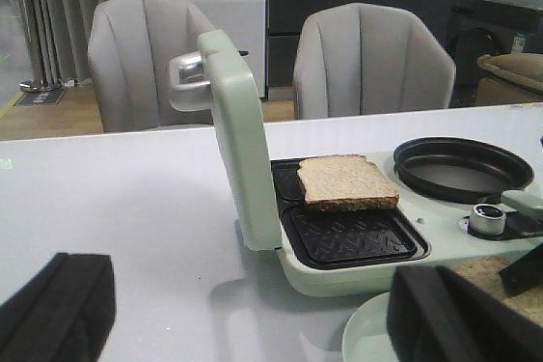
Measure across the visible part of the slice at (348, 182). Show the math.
Real size ≈ 10.5 cm
Endpoints: (302, 185), (389, 180)
Size in the image = sqrt((389 - 302)^2 + (185 - 180)^2) = 87 px
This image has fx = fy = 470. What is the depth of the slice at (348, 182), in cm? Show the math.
Depth = focal length * real size / size in the image = 470 * 10.5 / 87 = 56.7 cm
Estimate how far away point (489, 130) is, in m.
0.921
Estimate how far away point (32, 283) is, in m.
0.090
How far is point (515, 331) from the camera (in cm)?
7.6
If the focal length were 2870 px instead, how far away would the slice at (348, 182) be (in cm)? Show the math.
Depth = focal length * real size / size in the image = 2870 * 10.5 / 87 = 346.4 cm
